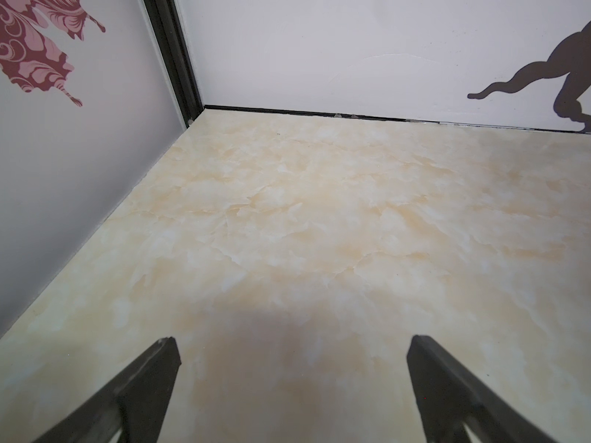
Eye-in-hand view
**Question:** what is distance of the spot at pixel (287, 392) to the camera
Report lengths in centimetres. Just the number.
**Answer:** 16.1

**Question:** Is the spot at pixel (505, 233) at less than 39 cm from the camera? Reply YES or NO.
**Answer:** YES

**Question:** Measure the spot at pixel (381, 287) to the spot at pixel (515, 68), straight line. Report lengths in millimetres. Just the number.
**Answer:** 377

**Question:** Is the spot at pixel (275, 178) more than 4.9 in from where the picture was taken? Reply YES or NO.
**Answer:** YES

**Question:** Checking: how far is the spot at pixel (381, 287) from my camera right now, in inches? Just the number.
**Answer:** 8.1

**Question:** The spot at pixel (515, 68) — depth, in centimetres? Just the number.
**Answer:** 34.9

